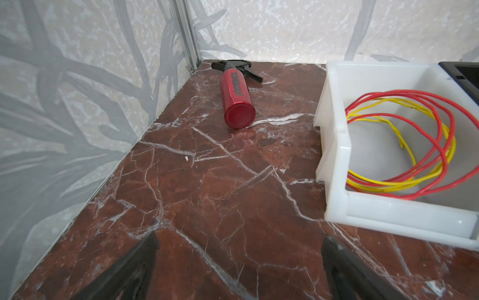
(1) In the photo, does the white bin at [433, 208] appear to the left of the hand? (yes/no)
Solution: No.
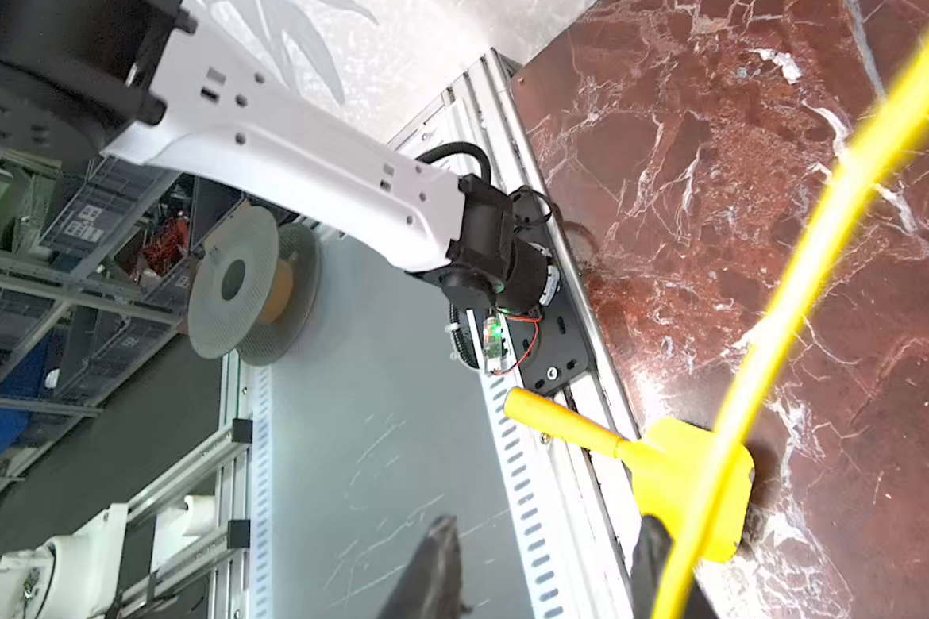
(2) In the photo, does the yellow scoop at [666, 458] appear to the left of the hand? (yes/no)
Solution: No.
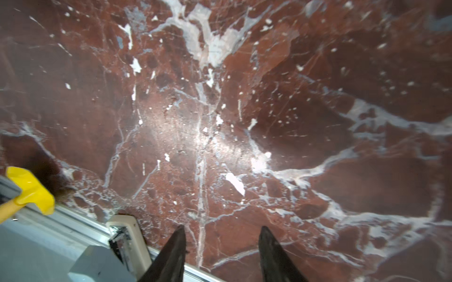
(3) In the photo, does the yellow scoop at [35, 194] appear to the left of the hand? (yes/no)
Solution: Yes.
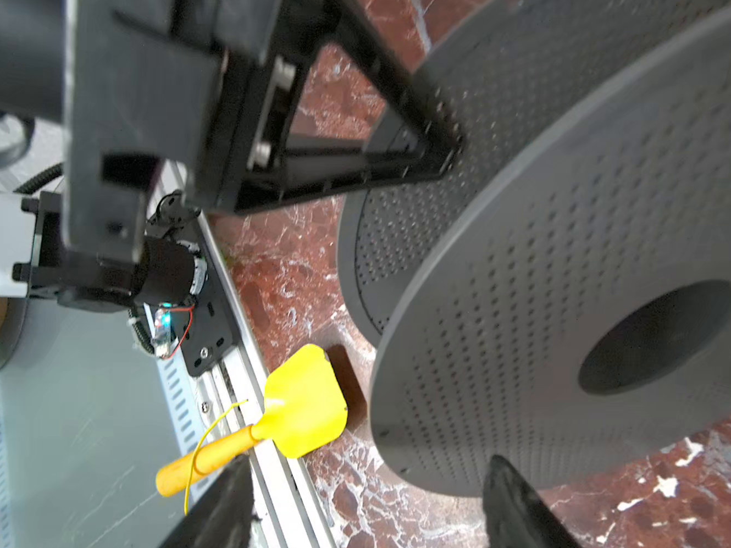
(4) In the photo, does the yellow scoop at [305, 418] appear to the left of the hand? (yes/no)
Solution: Yes.
